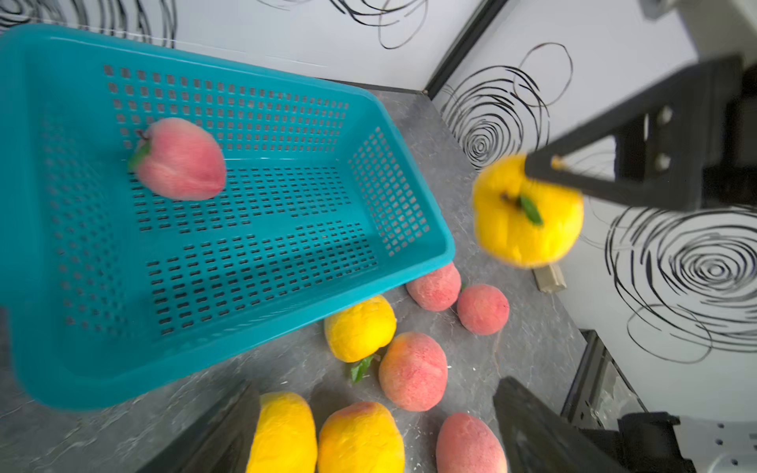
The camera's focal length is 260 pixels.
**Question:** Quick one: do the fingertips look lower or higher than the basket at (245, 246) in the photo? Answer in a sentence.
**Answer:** The fingertips are lower in the photo.

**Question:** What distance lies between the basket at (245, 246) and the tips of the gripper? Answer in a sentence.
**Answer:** Measured from the fingertips, the basket is 10.2 in away.

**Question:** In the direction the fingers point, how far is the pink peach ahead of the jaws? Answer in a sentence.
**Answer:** The pink peach lies ahead of the gripper tips, along the gripper axis, by 7.4 in.

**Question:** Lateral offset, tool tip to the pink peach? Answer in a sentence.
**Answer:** The left/right displacement of the pink peach relative to the tool tip is 7.1 in to the left.

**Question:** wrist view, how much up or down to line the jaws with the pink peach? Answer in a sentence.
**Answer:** In the wrist camera image, the vertical offset of the pink peach from the gripper's pointing line is 1.5 in up.

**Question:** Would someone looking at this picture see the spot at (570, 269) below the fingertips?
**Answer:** No.

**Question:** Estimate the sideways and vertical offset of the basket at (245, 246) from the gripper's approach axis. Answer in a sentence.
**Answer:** The sideways and vertical offset from the gripper's axis to the basket at (245, 246) is 5.9 in to the left and 2.2 in down.

